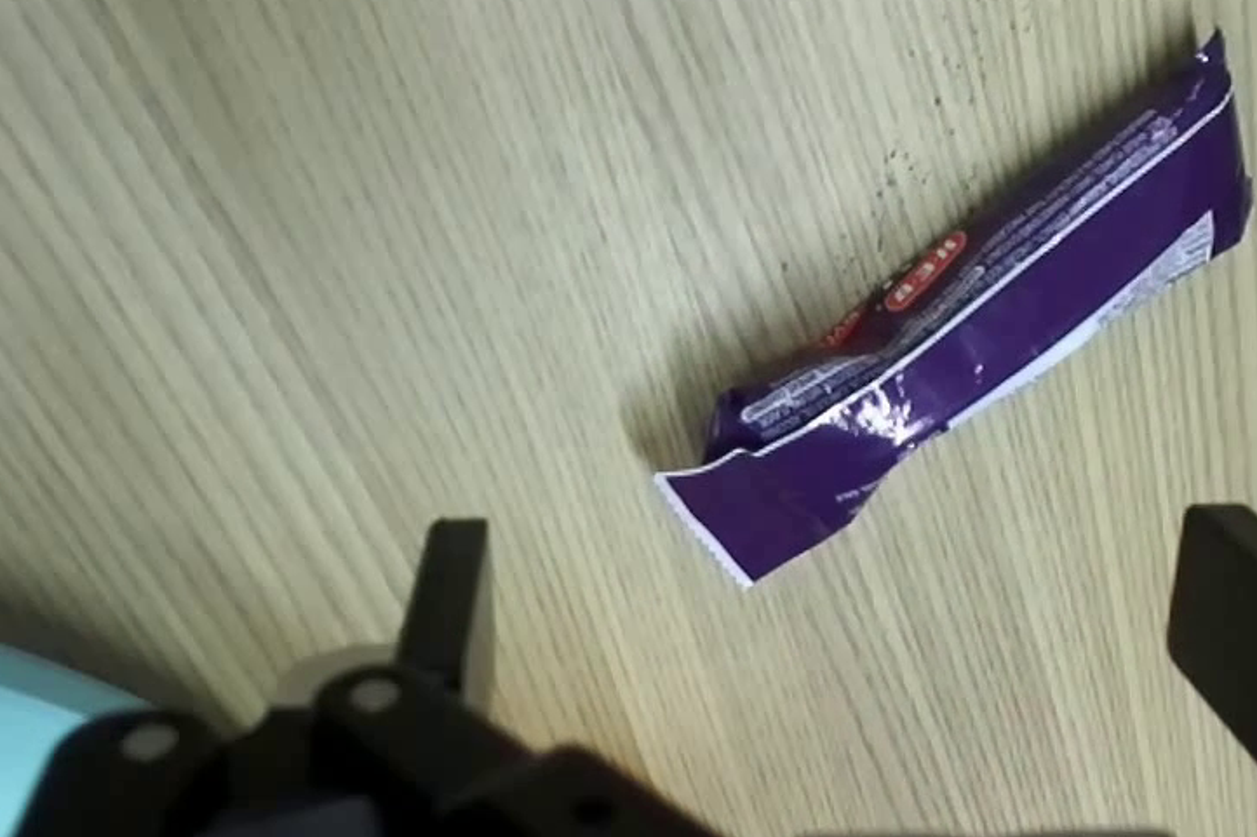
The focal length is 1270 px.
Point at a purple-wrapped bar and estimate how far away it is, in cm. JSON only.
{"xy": [1129, 213], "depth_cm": 25.8}
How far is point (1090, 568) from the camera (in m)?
0.331
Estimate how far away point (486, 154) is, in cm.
25.1
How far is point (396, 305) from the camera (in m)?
0.261
